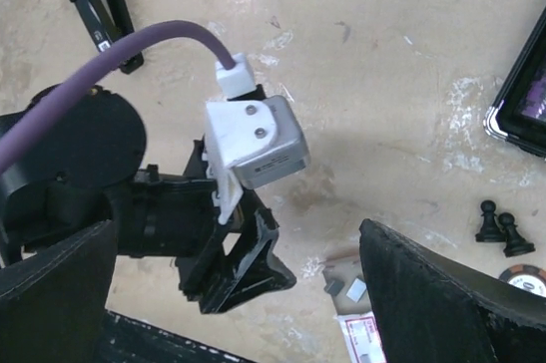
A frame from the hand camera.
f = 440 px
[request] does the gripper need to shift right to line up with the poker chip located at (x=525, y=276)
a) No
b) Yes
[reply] b
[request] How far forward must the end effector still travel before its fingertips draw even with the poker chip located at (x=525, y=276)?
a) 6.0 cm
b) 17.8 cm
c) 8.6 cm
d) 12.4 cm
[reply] c
